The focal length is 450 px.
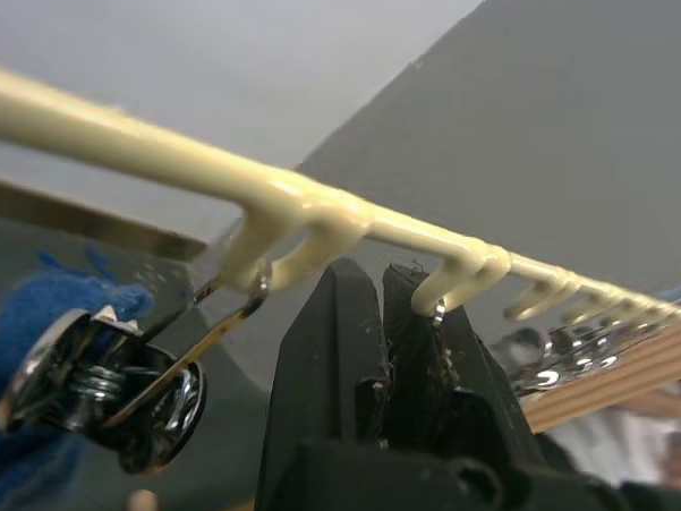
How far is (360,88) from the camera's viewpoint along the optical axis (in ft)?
2.996

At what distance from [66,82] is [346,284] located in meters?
0.772

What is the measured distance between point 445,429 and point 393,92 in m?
0.974

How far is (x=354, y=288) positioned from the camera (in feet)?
0.254

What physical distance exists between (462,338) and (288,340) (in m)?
0.030

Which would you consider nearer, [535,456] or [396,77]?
[535,456]

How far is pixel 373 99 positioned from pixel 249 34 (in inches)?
12.49

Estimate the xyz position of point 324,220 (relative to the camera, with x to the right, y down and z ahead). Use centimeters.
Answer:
(-0.2, -0.5, 6.3)

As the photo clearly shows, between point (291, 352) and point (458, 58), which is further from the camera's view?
point (458, 58)

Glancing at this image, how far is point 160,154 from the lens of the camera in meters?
0.049

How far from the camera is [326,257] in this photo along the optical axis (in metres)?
0.068

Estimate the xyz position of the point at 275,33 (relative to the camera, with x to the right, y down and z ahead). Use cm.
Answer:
(-10.8, -37.1, 73.9)

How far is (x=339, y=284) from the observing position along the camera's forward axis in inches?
3.07

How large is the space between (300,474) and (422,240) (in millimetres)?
36

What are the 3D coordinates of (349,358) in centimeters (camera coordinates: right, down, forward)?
(0.1, 1.5, 6.5)

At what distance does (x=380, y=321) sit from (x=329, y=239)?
0.054 feet

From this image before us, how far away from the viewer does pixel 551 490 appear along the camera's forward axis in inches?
2.08

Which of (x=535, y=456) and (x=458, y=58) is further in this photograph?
(x=458, y=58)

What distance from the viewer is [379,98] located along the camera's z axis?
3.129 ft

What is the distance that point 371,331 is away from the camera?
2.73 inches

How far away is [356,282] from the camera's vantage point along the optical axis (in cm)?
7.8
